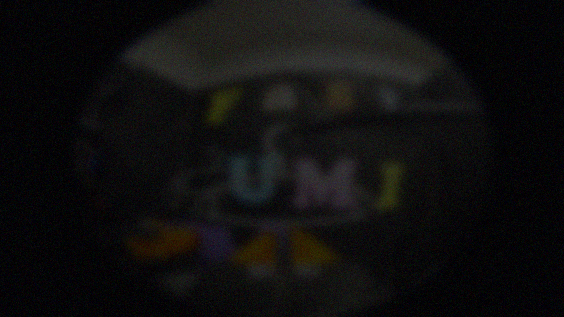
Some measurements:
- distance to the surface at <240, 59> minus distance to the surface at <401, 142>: 545 mm
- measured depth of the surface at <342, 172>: 700 mm
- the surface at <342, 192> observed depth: 688 mm
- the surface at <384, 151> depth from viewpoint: 659 mm
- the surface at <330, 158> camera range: 723 mm
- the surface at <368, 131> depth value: 690 mm
